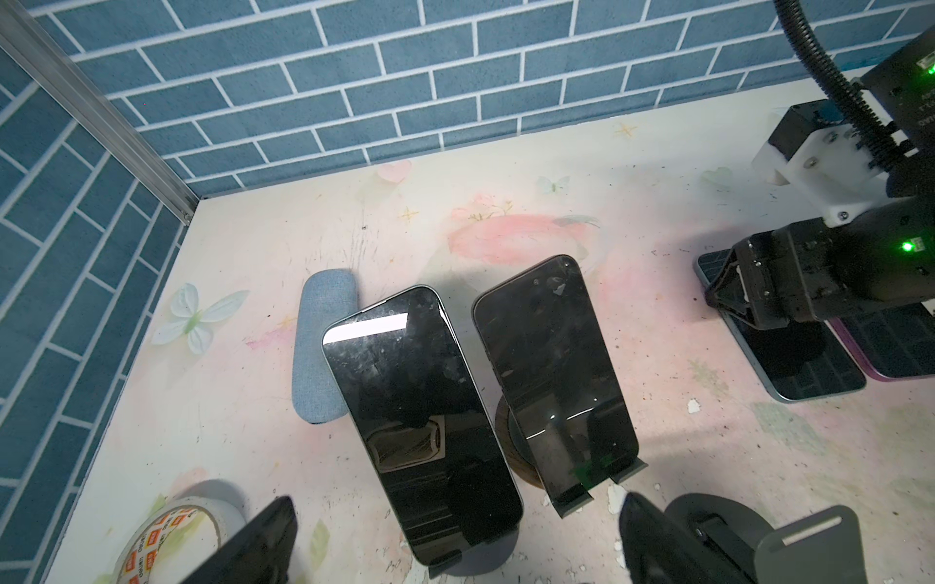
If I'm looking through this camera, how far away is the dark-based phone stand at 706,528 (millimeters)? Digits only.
227
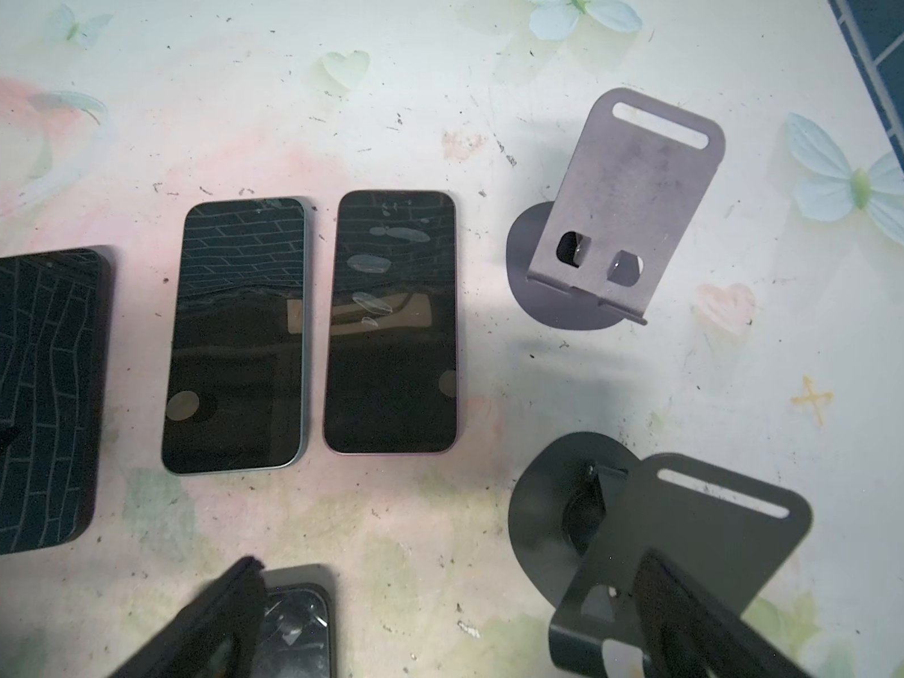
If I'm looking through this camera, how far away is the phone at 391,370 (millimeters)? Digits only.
208
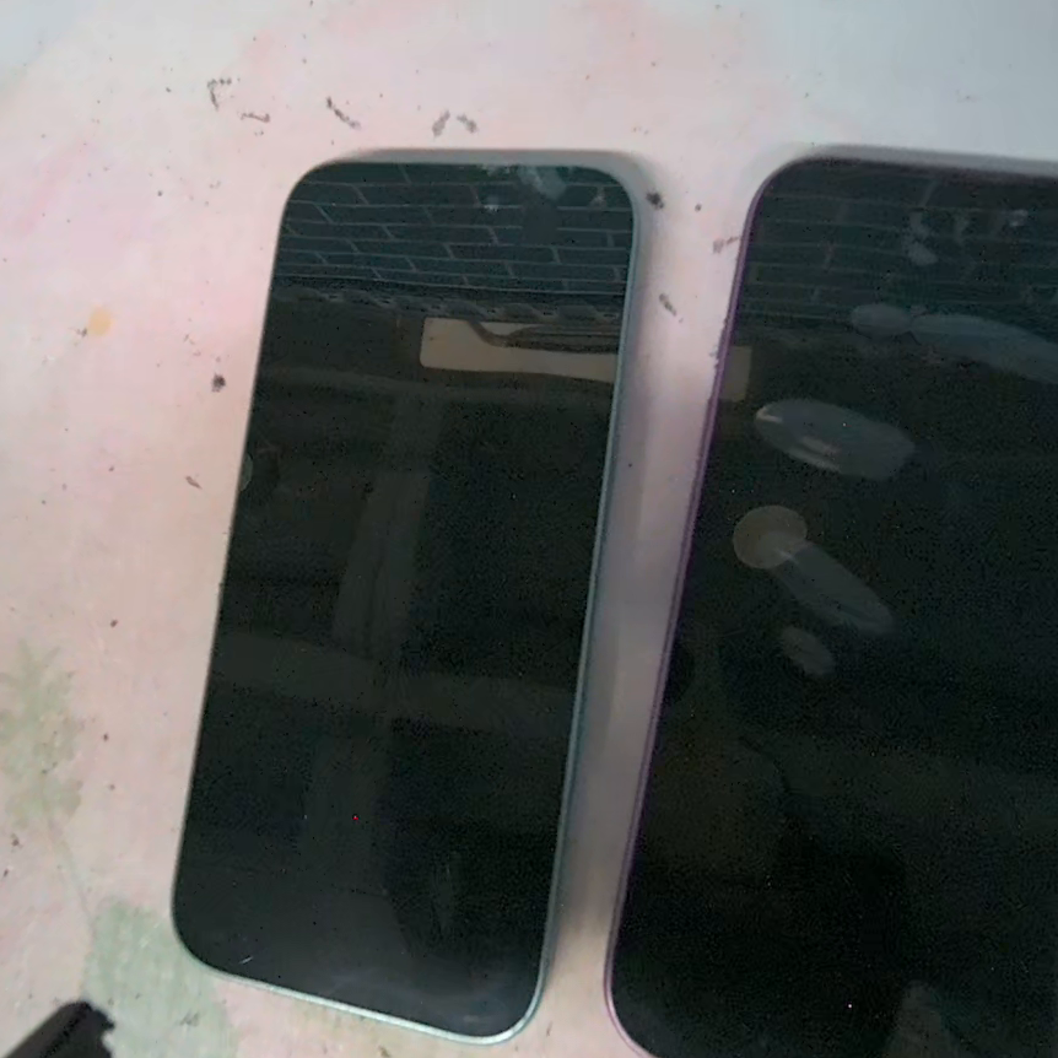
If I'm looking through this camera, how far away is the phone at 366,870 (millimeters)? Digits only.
148
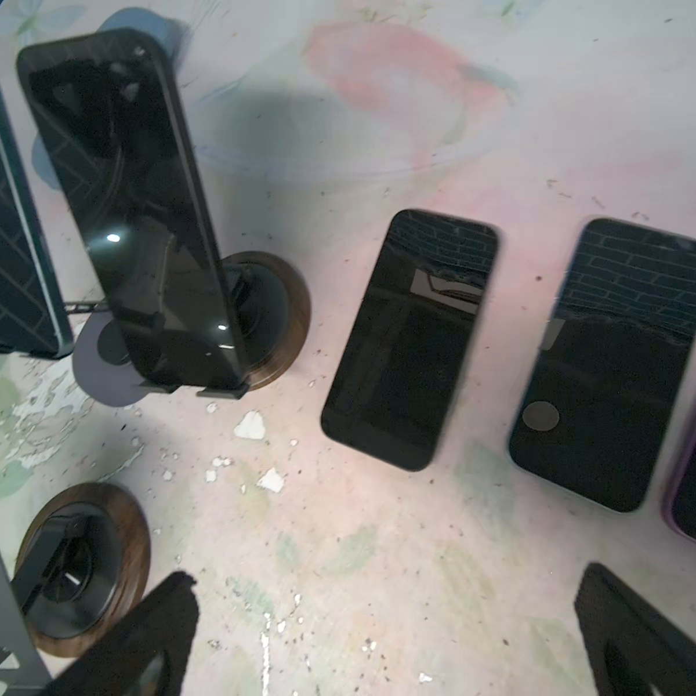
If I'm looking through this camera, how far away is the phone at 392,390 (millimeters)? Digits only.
235
